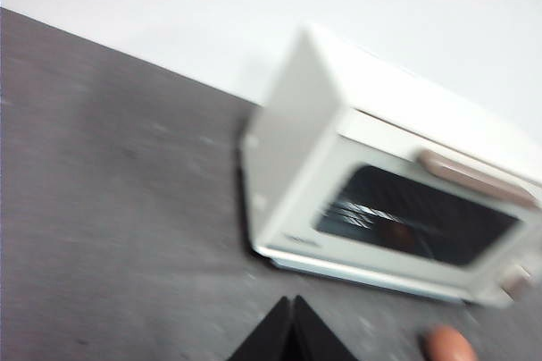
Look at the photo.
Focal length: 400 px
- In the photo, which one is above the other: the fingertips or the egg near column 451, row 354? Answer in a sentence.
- The fingertips appear above the egg near column 451, row 354 in the photo.
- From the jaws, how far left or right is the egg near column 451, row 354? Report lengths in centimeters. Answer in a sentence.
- The lateral move that lines the hand up with the egg near column 451, row 354 is 16.5 cm to the right.
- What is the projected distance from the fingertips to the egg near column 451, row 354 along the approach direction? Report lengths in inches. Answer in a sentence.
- In the pointing direction, the distance still to close between the jaws and the egg near column 451, row 354 is 9.5 in.
